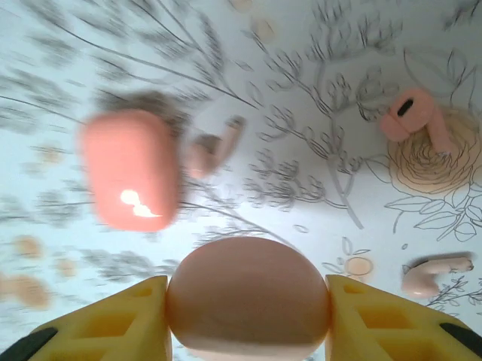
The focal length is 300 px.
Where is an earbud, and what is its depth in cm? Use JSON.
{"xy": [209, 150], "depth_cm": 14.3}
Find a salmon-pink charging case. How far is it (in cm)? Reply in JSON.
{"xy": [128, 144], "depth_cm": 12.8}
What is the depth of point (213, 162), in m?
0.144
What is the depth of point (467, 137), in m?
0.122
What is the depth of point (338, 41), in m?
0.119
